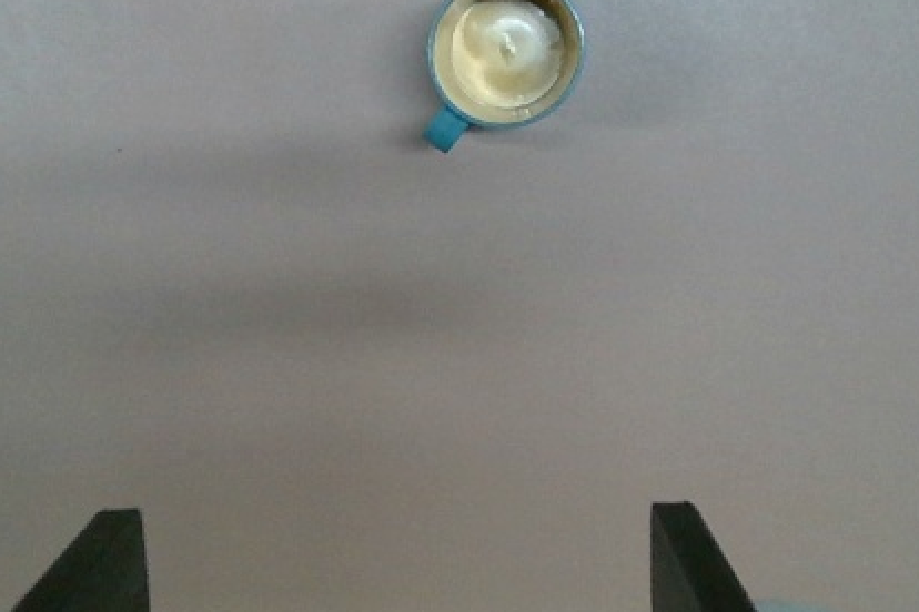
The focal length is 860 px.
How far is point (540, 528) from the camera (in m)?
0.60
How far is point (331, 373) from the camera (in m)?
0.59
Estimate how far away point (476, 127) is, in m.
0.55
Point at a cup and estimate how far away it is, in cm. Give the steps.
Position in the image: (505, 36)
Edges: (429, 59), (580, 63)
Span in the image = sqrt((580 - 429)^2 + (63 - 59)^2) = 151 px
True span: about 9.2 cm
Distance from the camera = focal length * true span / span in the image = 860 * 9.2 / 151 = 52.4 cm
